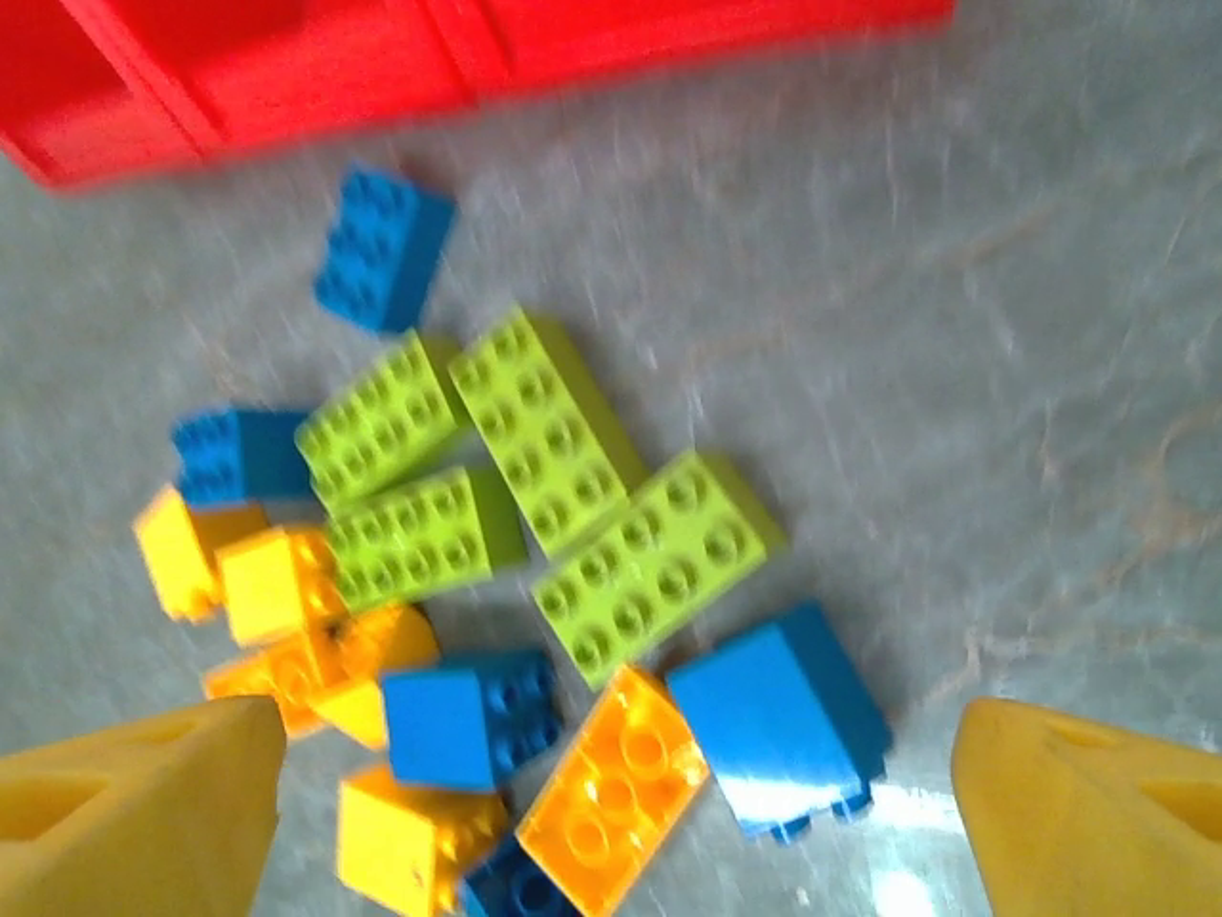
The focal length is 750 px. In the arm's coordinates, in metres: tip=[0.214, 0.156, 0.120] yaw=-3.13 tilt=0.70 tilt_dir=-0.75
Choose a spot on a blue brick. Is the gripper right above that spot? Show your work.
Blue brick: pixel (781, 717)
Where the gripper would land: (845, 597)
Gap right in the image ≈ -0.006 m
Gap up in the image ≈ -0.021 m
Image right, in the arm's axes = (cos(yaw), sin(yaw)) = (cos(-3.13), sin(-3.13)) = (-1.000, -0.012)
Image up, in the arm's axes = (-sin(yaw), cos(yaw)) = (0.012, -1.000)
Move = gap right · image right + gap up · image up = -0.006 · (-1.000, -0.012) + (-0.021) · (0.012, -1.000) = (0.006, 0.021) m
Target = tip + move = (0.214, 0.156) + (0.006, 0.021) = (0.220, 0.177) m
Length of the move = √(0.006² + 0.021²) = 0.022 m
Lined up (within 0.02 m)? 0.022 ≥ 0.02, so no
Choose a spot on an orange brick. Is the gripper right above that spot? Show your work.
Orange brick: pixel (615, 784)
Where the gripper would land: (845, 597)
Gap right in the image ≈ -0.055 m
Gap up in the image ≈ -0.050 m
Image right, in the arm's axes = (cos(yaw), sin(yaw)) = (cos(-3.13), sin(-3.13)) = (-1.000, -0.012)
Image up, in the arm's axes = (-sin(yaw), cos(yaw)) = (0.012, -1.000)
Move = gap right · image right + gap up · image up = -0.055 · (-1.000, -0.012) + (-0.050) · (0.012, -1.000) = (0.054, 0.051) m
Target = tip + move = (0.214, 0.156) + (0.054, 0.051) = (0.268, 0.207) m
Length of the move = √(0.054² + 0.051²) = 0.074 m
Lined up (within 0.02 m)? 0.074 ≥ 0.02, so no
